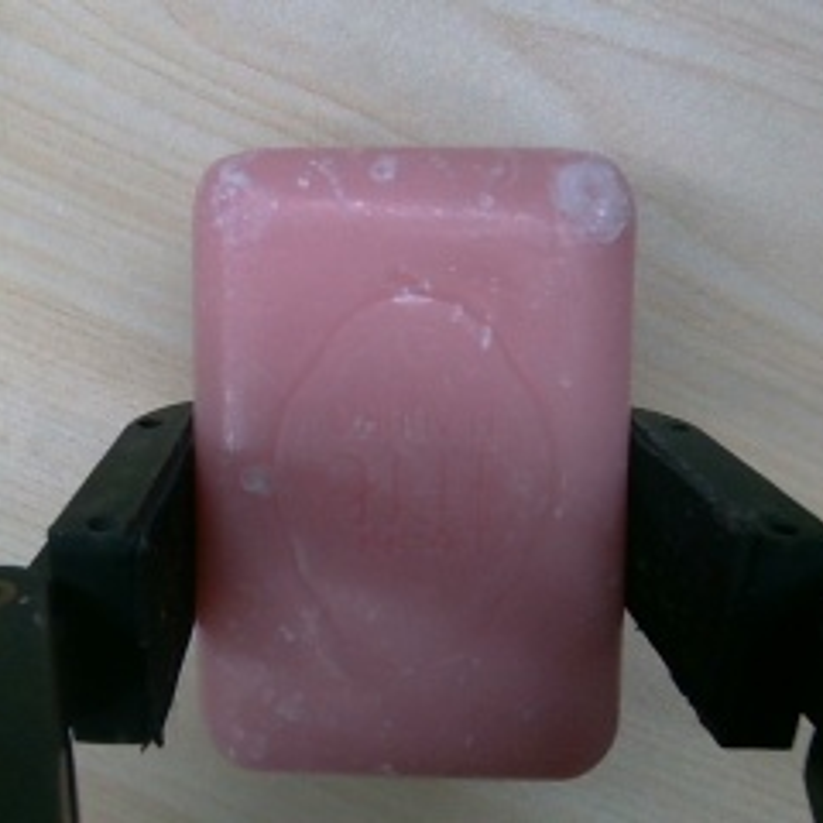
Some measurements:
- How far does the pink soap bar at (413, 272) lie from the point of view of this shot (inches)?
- 3.2 in
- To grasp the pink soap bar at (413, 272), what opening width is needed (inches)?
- 1.9 in
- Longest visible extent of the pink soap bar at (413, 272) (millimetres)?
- 70 mm
